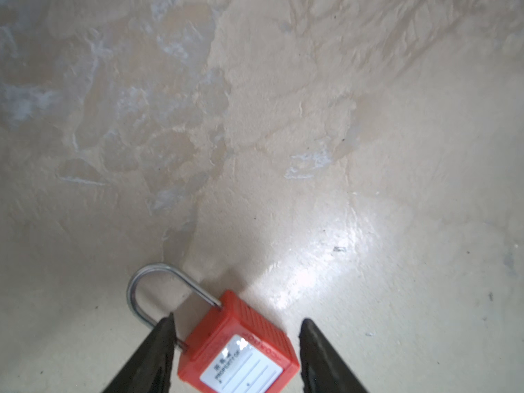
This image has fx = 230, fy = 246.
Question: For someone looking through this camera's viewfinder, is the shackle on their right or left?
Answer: left

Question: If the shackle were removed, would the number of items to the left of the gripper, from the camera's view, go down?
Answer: yes

